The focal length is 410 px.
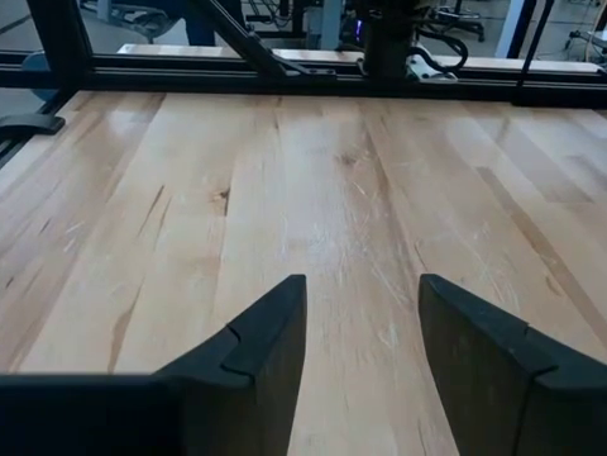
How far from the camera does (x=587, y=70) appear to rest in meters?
0.550

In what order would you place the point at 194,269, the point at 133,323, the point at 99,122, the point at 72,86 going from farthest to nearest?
the point at 72,86
the point at 99,122
the point at 194,269
the point at 133,323

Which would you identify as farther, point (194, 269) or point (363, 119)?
point (363, 119)

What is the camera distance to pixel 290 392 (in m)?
0.084

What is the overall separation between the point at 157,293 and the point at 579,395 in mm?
231

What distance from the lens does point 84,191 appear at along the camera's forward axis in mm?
323

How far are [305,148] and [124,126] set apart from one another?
7.09 inches

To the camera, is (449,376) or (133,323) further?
(133,323)

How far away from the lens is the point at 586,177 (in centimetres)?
36.2

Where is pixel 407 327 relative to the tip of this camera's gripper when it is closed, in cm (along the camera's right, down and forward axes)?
(4.2, 3.8, 12.1)

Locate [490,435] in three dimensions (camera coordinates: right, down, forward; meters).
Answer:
(0.033, 0.036, 0.070)

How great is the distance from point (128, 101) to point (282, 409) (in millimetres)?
456

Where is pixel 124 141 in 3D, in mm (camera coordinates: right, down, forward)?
(-165, -80, 388)

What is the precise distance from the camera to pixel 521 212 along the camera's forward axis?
1.044 feet

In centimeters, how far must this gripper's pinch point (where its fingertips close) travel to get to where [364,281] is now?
15.0

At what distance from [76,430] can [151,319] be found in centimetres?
20.7

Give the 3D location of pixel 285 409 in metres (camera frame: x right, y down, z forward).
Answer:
(-0.003, 0.035, 0.080)

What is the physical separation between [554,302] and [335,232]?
0.484 feet

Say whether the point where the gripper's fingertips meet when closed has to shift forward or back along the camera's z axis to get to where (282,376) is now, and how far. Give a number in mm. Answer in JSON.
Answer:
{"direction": "back", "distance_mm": 33}

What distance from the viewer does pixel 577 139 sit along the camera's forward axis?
425mm

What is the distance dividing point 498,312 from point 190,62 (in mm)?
512

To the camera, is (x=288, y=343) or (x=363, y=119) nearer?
(x=288, y=343)

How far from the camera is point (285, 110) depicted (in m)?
0.453

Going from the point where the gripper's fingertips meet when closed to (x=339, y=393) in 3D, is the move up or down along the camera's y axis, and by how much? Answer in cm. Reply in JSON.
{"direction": "down", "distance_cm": 6.2}

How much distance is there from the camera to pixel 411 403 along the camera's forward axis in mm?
194

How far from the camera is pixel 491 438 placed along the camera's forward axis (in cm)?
7.0

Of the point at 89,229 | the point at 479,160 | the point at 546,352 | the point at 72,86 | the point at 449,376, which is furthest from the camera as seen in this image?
the point at 72,86
